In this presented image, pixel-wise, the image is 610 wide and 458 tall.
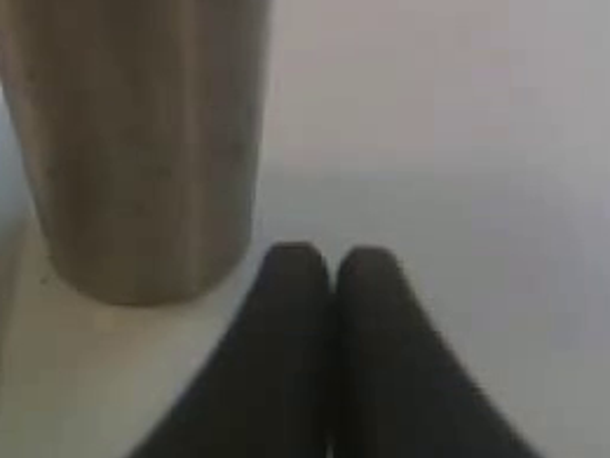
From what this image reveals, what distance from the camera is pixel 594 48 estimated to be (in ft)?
1.417

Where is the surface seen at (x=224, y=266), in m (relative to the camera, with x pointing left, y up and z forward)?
(0.024, -0.011, 0.342)

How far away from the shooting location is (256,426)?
0.278ft

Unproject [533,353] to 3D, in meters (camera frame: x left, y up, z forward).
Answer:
(-0.064, -0.034, 0.330)

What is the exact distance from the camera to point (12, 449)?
0.307 meters

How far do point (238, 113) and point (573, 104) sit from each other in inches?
6.19

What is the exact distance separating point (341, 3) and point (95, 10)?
213 millimetres

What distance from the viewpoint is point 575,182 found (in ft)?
1.242

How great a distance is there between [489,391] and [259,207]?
3.68 inches

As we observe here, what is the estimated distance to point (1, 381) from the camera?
32.1 centimetres

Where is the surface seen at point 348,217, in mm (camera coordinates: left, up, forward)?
(-14, 4, 366)

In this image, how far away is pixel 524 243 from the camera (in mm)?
359

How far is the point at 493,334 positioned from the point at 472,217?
0.047 meters

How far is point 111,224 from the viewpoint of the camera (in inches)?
12.23

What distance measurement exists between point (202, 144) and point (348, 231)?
3.16 inches

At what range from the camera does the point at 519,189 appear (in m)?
0.377

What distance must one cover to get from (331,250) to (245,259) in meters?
0.027

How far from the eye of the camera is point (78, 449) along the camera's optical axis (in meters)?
0.306
